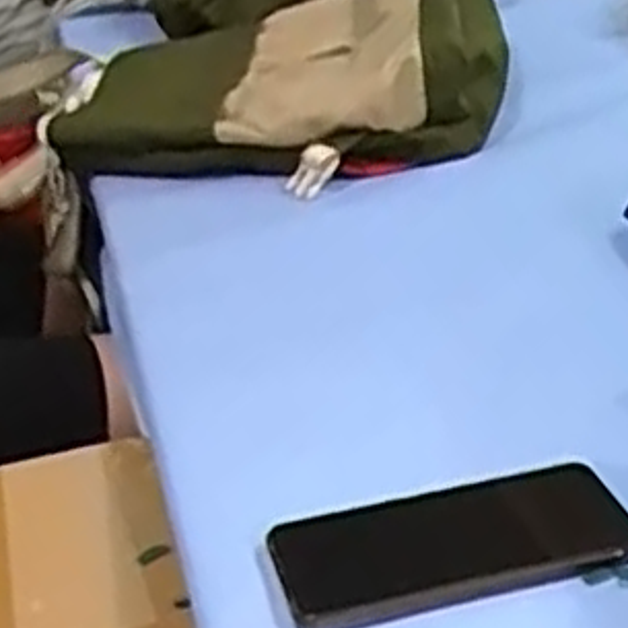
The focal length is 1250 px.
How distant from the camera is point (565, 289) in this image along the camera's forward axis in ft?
2.840

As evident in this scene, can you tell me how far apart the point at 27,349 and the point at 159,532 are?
1.626 feet

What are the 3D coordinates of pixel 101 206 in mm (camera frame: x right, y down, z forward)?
(-178, -89, 1082)

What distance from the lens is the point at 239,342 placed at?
0.832 m

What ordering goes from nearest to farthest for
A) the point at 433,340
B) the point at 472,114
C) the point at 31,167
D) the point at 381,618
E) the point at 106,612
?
the point at 381,618 → the point at 106,612 → the point at 433,340 → the point at 472,114 → the point at 31,167

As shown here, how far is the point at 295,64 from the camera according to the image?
1.169 meters

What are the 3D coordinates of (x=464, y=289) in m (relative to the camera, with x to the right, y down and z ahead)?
(0.104, -0.017, 0.866)

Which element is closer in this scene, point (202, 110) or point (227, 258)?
point (227, 258)

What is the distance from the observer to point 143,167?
1.103 metres

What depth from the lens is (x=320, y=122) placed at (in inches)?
39.96

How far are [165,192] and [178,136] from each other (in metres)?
0.056

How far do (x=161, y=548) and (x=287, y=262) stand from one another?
0.289m

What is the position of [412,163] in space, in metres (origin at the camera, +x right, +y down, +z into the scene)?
(0.082, -0.124, 1.044)

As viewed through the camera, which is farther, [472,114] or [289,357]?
[472,114]

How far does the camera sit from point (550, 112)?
45.07 inches

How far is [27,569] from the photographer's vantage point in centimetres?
66.6

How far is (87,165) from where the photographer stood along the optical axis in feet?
3.633

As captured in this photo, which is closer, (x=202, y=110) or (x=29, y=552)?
(x=29, y=552)

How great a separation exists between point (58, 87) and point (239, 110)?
14.06 inches

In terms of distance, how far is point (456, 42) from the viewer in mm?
1000

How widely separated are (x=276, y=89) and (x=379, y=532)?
0.595 meters

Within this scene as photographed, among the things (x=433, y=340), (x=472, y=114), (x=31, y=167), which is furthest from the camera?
(x=31, y=167)

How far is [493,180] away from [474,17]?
0.651ft
